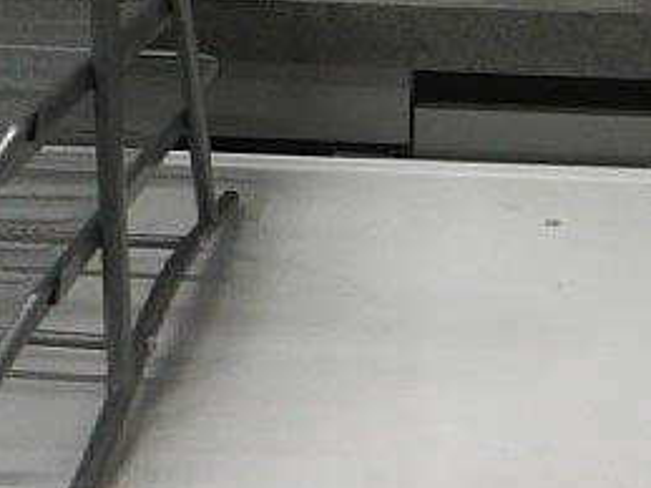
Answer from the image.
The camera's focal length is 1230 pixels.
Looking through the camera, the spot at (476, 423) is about 0.482 metres away.
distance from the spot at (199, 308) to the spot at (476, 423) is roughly 0.154 metres
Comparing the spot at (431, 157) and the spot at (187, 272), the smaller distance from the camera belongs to the spot at (187, 272).
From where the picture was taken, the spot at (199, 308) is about 0.573 metres away.
